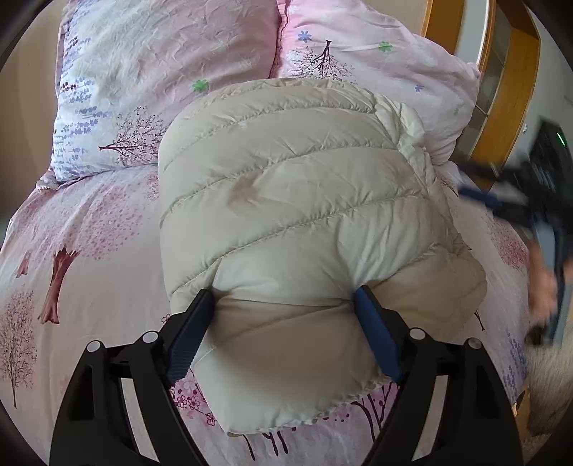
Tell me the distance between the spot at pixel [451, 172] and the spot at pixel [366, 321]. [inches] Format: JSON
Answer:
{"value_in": 23.8}
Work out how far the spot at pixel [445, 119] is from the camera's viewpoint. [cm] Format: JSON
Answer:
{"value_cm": 34.1}
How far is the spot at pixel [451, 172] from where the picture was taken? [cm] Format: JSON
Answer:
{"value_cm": 46.9}
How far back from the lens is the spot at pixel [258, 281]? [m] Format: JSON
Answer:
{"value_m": 0.100}
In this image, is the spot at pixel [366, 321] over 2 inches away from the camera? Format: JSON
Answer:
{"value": true}
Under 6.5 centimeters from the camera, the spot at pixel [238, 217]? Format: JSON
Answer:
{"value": false}
